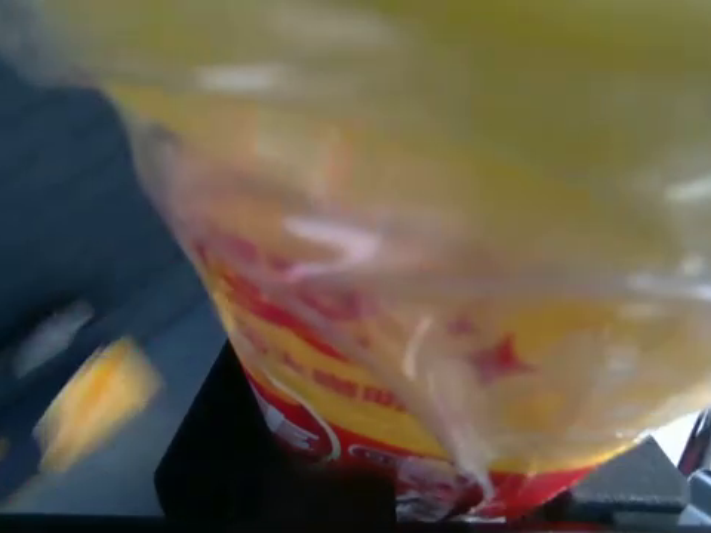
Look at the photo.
What distance separates point x=48, y=193 from the camera? A rough figure will do. 31 centimeters
the camera and point x=46, y=434 less than 10 centimeters apart? No
From where this photo was taken, how far away is point x=168, y=391? A rough figure will do. 42 centimeters
what depth is point x=52, y=342 at
A rough figure will do. 31 centimeters
How far away does point x=110, y=154 sit from the point where this was shot? A rough figure will do. 33 centimeters
Which is more close to camera, point x=172, y=319 or point x=42, y=99? Point x=42, y=99
